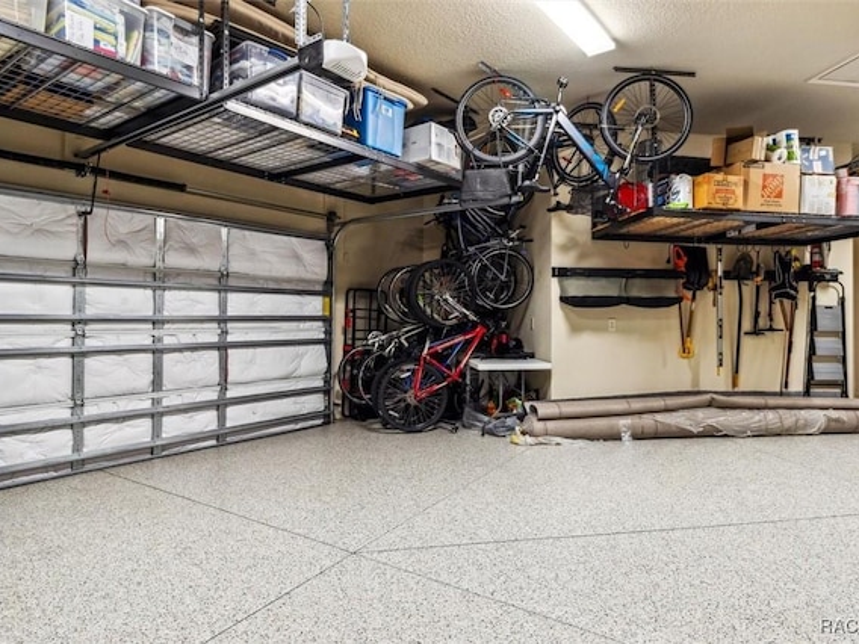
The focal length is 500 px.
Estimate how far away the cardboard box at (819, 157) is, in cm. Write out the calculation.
Edge pixels: (800, 159), (834, 159)
True span ≈ 29.8 cm
Span in the image = 834 - 800 = 34 px
Distance = focal length * true span / span in the image = 500 * 29.8 / 34 = 438.2 cm
